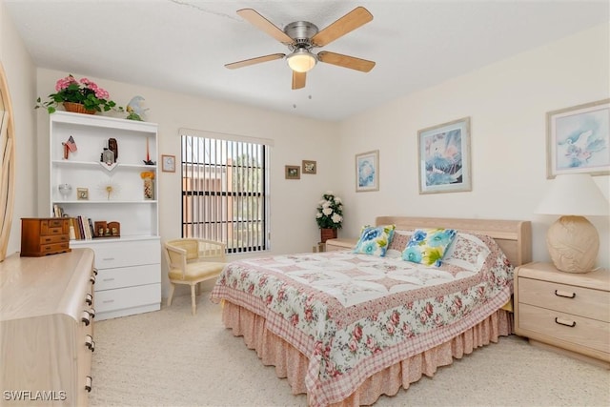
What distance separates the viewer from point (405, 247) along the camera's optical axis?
10.3 feet

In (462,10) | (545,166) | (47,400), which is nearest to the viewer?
(47,400)

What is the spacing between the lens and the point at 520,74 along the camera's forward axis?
117 inches

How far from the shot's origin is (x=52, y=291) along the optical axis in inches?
45.2

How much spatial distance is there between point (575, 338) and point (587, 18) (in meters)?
2.47

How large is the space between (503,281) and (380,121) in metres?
2.69

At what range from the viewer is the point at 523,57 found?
2945mm

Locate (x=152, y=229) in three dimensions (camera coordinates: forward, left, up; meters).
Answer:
(3.77, 1.88, -0.32)

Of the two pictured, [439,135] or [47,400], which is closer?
[47,400]

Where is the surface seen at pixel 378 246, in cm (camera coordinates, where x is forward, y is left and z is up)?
(324, -78, -45)

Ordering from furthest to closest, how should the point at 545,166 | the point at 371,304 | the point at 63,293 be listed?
the point at 545,166
the point at 371,304
the point at 63,293

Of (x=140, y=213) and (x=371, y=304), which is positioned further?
(x=140, y=213)

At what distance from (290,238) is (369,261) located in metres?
2.13

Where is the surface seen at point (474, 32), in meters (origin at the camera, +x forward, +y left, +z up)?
(2.57, -1.42, 1.44)

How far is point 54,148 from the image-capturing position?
10.7 ft

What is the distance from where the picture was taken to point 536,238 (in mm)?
2895

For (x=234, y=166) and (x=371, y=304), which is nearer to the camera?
(x=371, y=304)

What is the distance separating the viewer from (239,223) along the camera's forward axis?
449 centimetres

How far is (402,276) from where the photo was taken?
7.63 ft

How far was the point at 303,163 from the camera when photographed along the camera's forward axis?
16.4 ft

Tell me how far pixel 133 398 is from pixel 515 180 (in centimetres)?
363

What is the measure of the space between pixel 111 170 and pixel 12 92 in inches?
47.7

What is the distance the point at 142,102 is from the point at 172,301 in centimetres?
243
